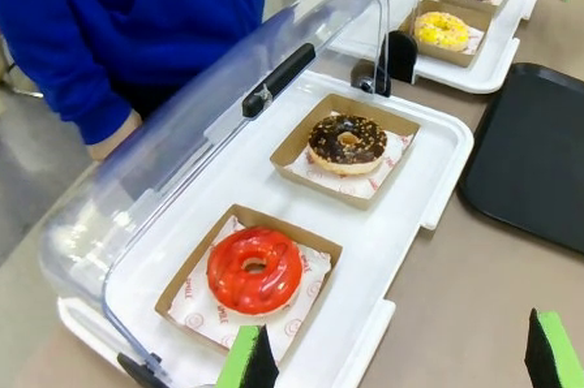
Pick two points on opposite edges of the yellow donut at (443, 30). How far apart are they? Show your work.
True size ≈ 9.2 cm
Edge pixels: (415, 22), (469, 37)
Apparent size = sqrt((469 - 415)^2 + (37 - 22)^2) = 56 px
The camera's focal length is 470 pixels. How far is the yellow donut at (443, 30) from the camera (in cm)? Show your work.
Depth = focal length * true size / apparent size = 470 * 9.2 / 56 = 77.2 cm
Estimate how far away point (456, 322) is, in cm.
44.6
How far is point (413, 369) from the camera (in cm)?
41.4
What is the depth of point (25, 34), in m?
0.459
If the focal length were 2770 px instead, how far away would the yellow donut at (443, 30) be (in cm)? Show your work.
Depth = focal length * true size / apparent size = 2770 * 9.2 / 56 = 455.1 cm
